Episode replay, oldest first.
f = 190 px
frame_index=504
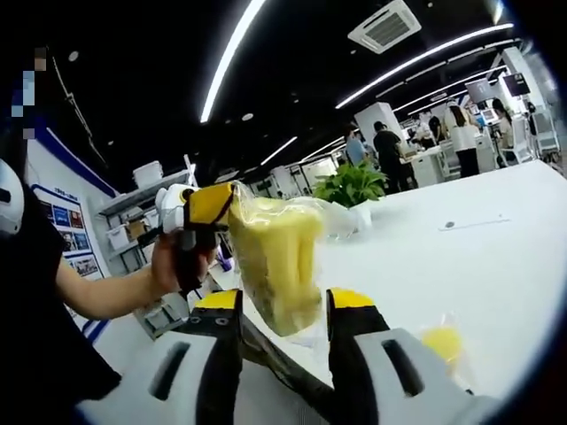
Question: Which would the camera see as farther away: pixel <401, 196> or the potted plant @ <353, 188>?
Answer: pixel <401, 196>

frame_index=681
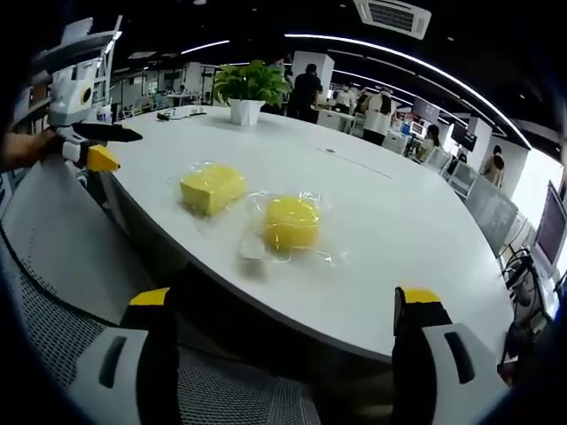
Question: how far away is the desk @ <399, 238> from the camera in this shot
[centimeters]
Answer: ~29.4 centimetres

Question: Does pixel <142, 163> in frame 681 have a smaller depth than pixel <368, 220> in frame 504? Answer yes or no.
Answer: yes

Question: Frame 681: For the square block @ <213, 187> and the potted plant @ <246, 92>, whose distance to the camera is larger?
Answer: the potted plant

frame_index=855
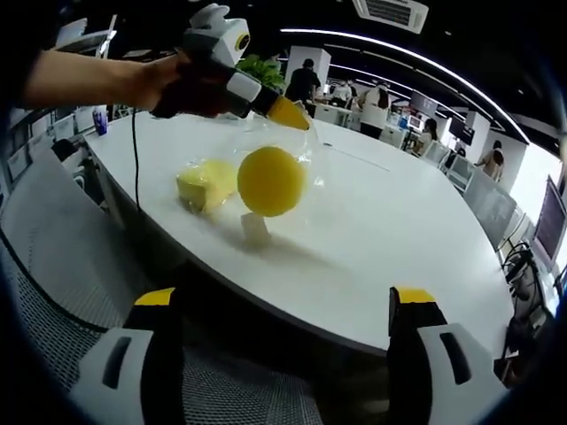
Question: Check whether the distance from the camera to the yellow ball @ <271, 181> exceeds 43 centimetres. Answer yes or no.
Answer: no

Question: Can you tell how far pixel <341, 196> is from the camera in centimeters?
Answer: ~36.0 centimetres

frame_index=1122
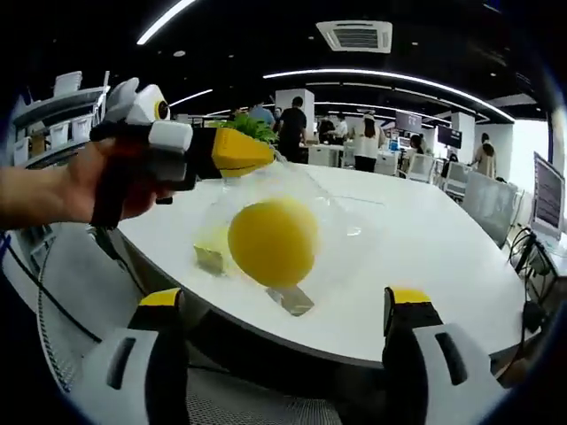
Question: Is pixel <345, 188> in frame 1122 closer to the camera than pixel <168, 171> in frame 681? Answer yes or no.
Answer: no

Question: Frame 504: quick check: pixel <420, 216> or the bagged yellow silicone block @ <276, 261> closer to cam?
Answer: the bagged yellow silicone block @ <276, 261>

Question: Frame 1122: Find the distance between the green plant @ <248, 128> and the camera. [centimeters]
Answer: ~80.8 centimetres

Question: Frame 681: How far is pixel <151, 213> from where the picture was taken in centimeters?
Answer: ~24.5 centimetres

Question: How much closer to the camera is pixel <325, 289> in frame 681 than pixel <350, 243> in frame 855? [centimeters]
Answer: 5.9 centimetres

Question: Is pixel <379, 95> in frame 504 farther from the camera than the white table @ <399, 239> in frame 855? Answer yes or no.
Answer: yes

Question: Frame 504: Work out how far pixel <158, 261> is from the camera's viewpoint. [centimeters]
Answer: ~20.4 centimetres

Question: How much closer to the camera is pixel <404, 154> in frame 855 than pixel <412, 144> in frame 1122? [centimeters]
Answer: 145.4 centimetres

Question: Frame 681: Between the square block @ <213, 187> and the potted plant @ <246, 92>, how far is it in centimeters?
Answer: ~65.1 centimetres

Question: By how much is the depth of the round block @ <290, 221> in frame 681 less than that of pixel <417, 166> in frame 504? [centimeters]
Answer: 230.1 centimetres

